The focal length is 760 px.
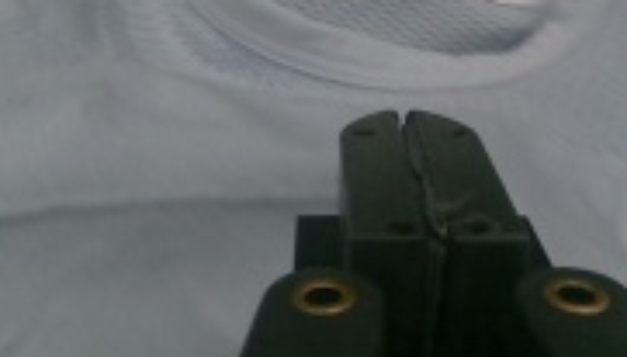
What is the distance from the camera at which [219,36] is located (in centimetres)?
18.8

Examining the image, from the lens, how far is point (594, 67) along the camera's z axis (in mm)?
204

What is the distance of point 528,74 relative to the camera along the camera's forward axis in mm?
204

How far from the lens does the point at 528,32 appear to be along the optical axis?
0.217m

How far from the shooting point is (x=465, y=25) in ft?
0.712

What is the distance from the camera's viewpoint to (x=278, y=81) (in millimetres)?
187
